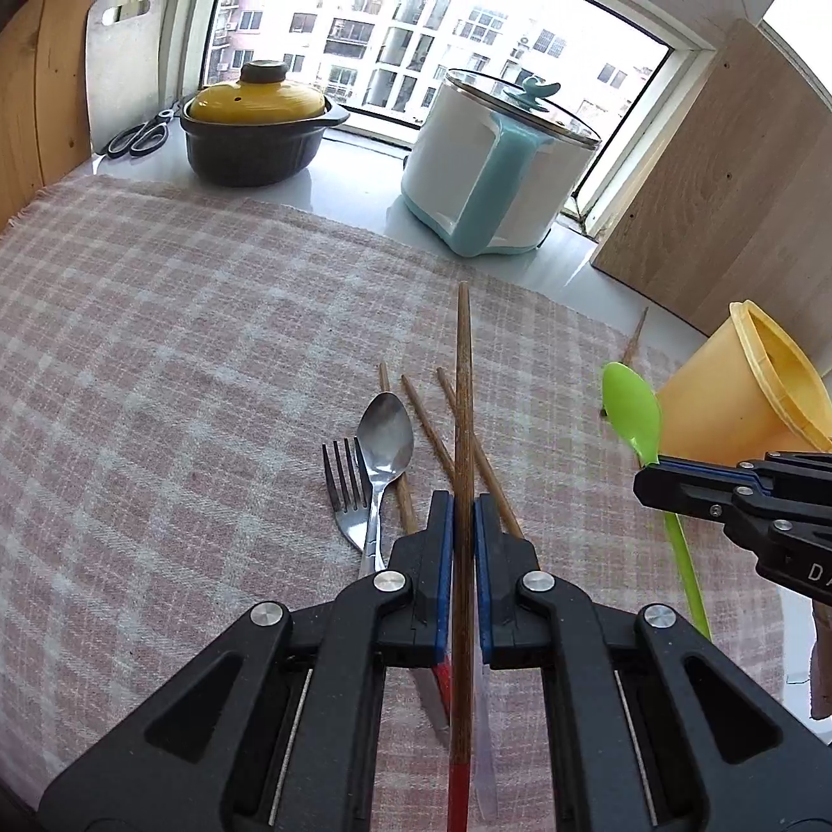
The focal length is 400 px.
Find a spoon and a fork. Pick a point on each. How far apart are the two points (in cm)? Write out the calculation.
Spoon: pixel (386, 429), depth: about 21.7 cm
Fork: pixel (350, 504), depth: about 19.9 cm
Offset across the image: about 4.3 cm
Depth offset = 21.7 - 19.9 = 1.8 cm
Distance = sqrt(offset across the image^2 + depth offset^2) = sqrt(4.3^2 + 1.8^2) = 4.7 cm
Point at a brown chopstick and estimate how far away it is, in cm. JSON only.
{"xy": [407, 515], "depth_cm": 20.3}
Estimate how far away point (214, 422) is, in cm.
19.2
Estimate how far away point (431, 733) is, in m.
0.147
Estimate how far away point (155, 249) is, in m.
0.229
